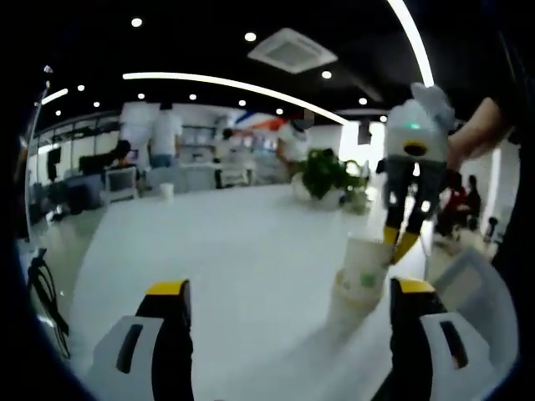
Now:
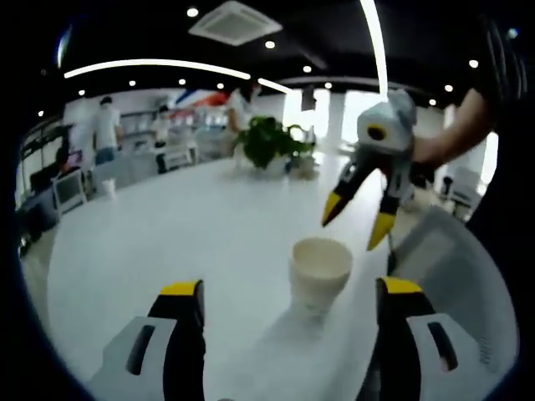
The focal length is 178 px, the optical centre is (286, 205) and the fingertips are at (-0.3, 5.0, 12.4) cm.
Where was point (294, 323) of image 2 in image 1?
[324, 339]
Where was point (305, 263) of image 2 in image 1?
[343, 282]
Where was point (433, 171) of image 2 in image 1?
[479, 210]
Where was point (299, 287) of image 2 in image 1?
[335, 306]
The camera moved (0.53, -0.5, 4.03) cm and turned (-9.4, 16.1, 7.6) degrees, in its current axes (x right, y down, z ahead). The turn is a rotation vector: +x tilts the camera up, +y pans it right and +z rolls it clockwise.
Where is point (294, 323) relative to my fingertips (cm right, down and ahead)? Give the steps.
In image 1: (324, 339)
Lens distortion: too large to triangulate
Depth ≈ 21.3 cm
Right of the camera ≈ 1.2 cm
Down from the camera ≈ 16.8 cm
From the fingertips = (right, down, depth) - fingertips = (1.2, 16.8, 21.3) - (-0.3, 5.0, 12.4) = (1.5, 11.8, 8.9) cm
Is that point where the fingertips would close? no
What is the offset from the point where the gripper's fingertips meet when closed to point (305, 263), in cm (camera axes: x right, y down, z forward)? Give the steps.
In image 1: (343, 282)
Lens distortion: too large to triangulate
Depth ≈ 20.7 cm
Right of the camera ≈ 2.3 cm
Down from the camera ≈ 7.0 cm
From the fingertips = (right, down, depth) - fingertips = (2.3, 7.0, 20.7) - (-0.3, 5.0, 12.4) = (2.6, 2.0, 8.3) cm
Is that point where the fingertips would close? no
